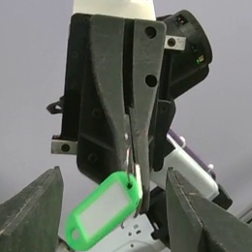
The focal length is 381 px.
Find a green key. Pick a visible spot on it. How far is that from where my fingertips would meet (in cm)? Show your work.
Where the fingertips would meet: at (113, 179), depth ≈ 14.9 cm
Green key: at (101, 211), depth ≈ 18.0 cm
Forward = object depth − fingertip depth = 18.0 − 14.9 = 3.1 cm
Right of the fingertips ≈ -0.7 cm
Down from the fingertips ≈ 1.9 cm
Straight-line distance = √(forward² + right² + down²) = √(3.1² + (-0.7)² + 1.9²) = 3.7 cm
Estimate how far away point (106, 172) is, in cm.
23.7
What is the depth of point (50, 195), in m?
0.13
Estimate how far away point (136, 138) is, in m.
0.20
